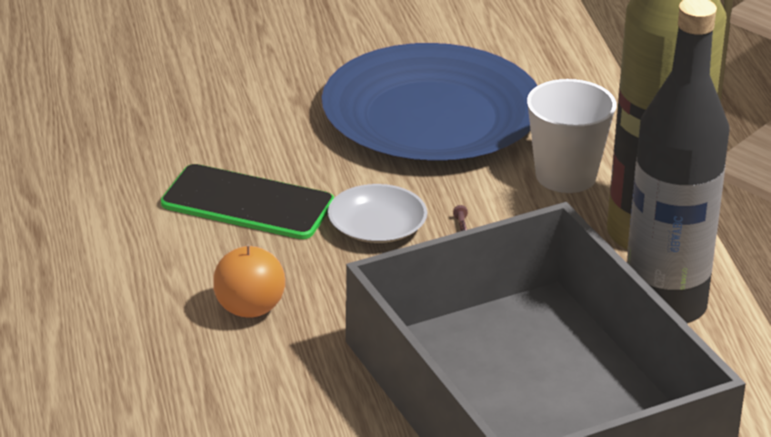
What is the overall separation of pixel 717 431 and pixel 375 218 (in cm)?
44.4

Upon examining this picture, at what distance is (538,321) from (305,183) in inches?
12.01

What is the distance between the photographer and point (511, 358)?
6.243 ft

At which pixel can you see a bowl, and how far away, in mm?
[377,213], 2078 mm

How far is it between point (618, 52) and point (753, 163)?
0.39 meters

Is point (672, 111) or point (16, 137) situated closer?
point (672, 111)

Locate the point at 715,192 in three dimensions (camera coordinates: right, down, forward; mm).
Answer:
(282, -22, 1882)

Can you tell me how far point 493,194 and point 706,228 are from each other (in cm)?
27.9

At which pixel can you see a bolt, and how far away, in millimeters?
[460, 216], 2066 millimeters

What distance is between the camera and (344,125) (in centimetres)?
217.6

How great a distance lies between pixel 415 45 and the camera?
7.539 ft

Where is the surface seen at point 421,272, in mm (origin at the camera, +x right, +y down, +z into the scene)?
(31, 47, 1911)

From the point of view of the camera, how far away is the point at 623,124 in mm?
1982

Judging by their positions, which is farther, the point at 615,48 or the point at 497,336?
the point at 615,48

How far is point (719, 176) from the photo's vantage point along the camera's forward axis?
6.154 feet

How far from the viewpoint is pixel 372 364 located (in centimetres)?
187.8

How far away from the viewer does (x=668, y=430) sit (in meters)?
1.74

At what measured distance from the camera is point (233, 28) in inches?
93.13

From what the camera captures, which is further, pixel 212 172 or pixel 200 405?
pixel 212 172
